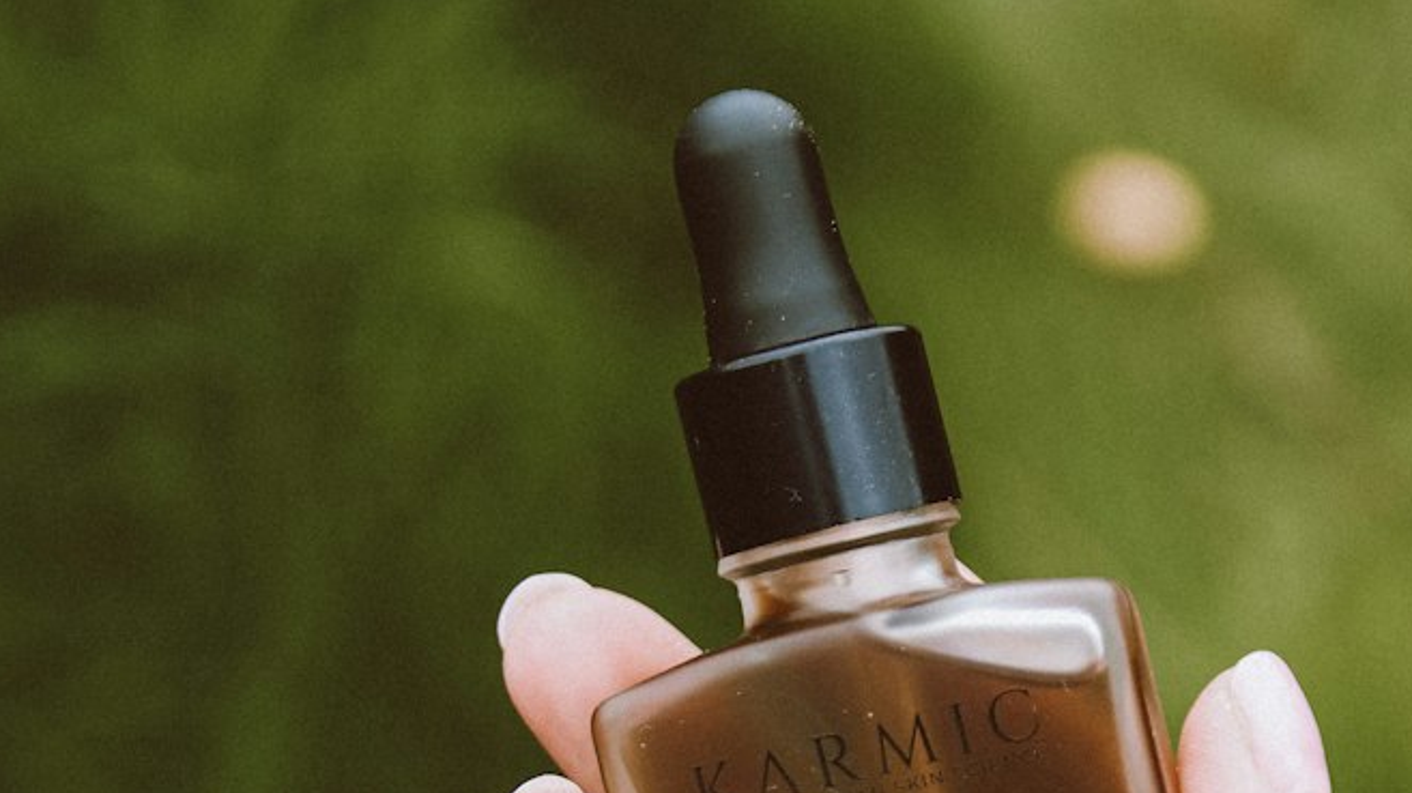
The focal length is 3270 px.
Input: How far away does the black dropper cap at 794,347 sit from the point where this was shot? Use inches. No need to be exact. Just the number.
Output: 10
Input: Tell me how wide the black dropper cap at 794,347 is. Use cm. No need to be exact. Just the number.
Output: 2
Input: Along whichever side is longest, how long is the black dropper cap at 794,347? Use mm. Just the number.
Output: 35
